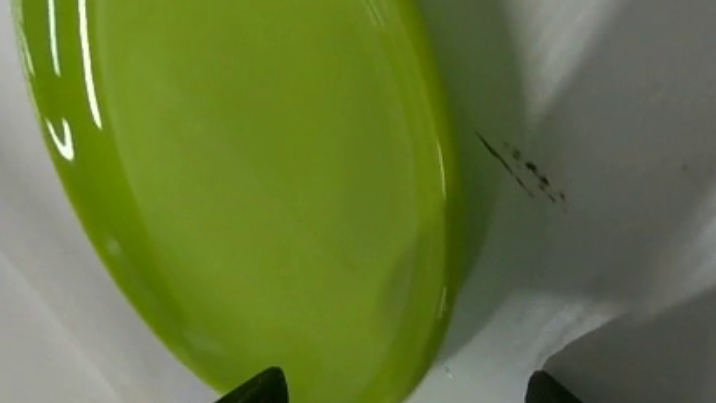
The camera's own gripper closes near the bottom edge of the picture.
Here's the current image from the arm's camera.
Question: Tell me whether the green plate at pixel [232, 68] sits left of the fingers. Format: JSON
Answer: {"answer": true}

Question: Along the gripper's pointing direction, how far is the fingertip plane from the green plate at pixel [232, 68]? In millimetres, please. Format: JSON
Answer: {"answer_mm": 62}

